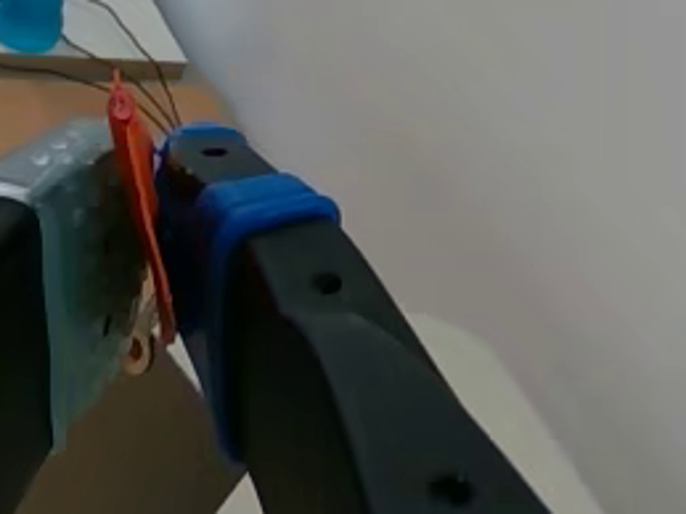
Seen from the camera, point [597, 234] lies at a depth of 71.9 cm.
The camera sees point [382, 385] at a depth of 7.7 cm.
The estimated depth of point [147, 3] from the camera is 111.2 cm.
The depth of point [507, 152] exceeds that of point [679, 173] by 10.7 cm.
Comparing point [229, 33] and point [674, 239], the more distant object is point [229, 33].
